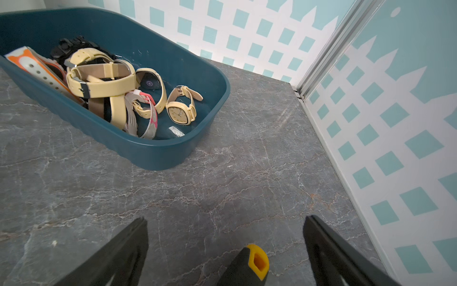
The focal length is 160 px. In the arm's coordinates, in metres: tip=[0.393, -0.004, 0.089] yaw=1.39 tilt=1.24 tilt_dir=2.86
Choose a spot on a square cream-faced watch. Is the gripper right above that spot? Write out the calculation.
Square cream-faced watch: pixel (181, 110)
Going straight down, the gripper lands at: (201, 256)
Error right in the picture ~ -0.051 m
Error up in the picture ~ 0.143 m
Picture right, in the arm's axes = (cos(yaw), sin(yaw)) = (cos(1.39), sin(1.39)) = (0.180, 0.984)
Picture up, in the arm's axes = (-sin(yaw), cos(yaw)) = (-0.984, 0.180)
Move = error right * picture right + error up * picture up = -0.051 * (0.180, 0.984) + 0.143 * (-0.984, 0.180) = (-0.150, -0.024) m
Goal = tip + move = (0.393, -0.004) + (-0.150, -0.024) = (0.243, -0.028) m
Distance to move = sqrt((-0.150)**2 + (-0.024)**2) = 0.152 m
Lined up (within 0.02 m)? 0.152 >= 0.02, so no
